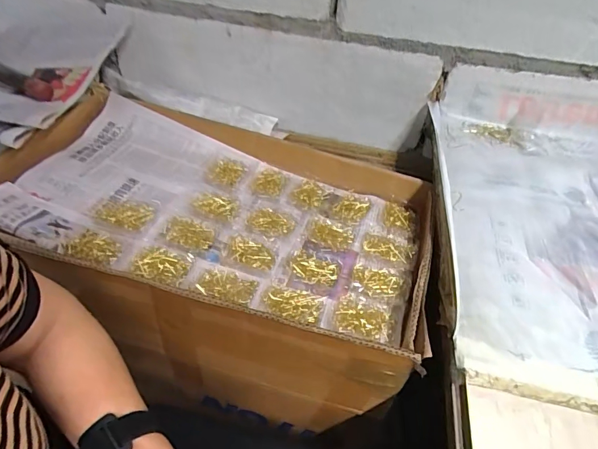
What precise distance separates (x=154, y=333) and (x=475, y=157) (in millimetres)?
530

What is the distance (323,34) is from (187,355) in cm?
53.2

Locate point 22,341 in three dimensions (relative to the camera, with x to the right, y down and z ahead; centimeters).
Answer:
(-21.4, 9.1, 31.2)

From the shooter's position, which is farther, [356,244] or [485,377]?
[356,244]

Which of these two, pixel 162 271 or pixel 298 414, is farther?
pixel 298 414

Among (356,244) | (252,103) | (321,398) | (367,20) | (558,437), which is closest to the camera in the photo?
(558,437)

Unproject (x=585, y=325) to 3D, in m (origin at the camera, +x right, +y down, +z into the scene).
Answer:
(0.303, 0.107, 0.426)

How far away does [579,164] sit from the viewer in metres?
0.63

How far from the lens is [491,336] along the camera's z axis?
16.19 inches

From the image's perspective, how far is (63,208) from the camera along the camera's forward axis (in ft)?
1.77

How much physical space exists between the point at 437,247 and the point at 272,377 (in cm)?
26.4

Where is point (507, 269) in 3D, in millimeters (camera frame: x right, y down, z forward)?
(244, 52, 473)

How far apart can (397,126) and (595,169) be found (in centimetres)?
31.6

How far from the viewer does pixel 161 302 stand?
445mm

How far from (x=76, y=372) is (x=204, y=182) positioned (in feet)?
1.13

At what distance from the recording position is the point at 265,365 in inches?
19.15

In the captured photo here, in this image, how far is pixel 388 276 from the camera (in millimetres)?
517

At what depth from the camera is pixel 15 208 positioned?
51.4cm

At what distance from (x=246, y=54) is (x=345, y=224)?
1.154ft

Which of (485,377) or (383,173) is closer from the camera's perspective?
(485,377)

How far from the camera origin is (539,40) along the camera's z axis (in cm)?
61.3

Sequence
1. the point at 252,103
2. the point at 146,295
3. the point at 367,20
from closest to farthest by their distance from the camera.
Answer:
the point at 146,295
the point at 367,20
the point at 252,103

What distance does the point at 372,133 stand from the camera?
774mm
